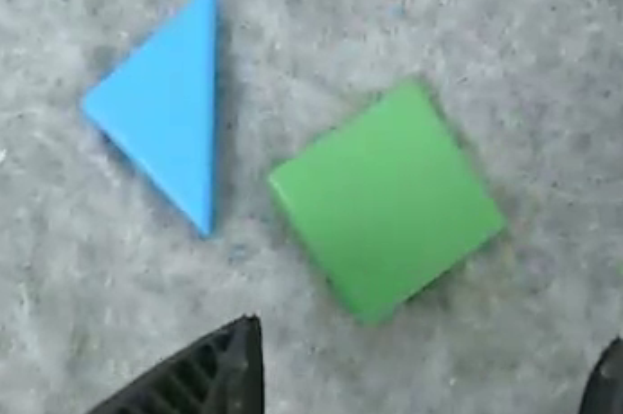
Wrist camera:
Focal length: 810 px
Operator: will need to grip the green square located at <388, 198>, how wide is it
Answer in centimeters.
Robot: Approximately 3.6 cm.
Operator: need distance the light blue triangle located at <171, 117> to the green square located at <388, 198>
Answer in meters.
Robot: 0.044 m or so.
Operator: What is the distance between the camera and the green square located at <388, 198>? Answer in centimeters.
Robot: It's 15.7 cm away.
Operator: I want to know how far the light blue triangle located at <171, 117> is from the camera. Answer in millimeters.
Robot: Around 152 mm.
